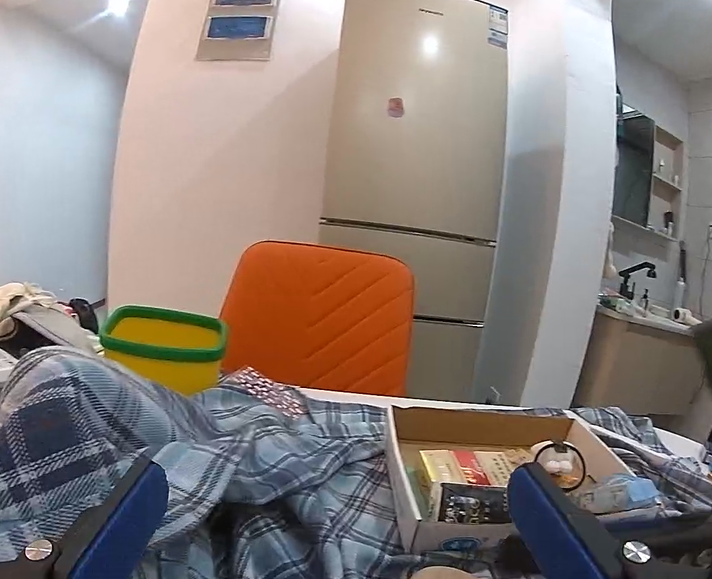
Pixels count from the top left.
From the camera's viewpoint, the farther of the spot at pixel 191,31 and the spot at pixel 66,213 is the spot at pixel 66,213.
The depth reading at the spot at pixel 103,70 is 8.5 feet.
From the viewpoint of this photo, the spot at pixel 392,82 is 3.5 feet away.
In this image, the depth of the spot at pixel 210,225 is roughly 5.2 feet.
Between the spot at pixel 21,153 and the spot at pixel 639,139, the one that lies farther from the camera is the spot at pixel 21,153.
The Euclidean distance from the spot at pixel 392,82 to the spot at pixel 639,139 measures 4.8 feet.
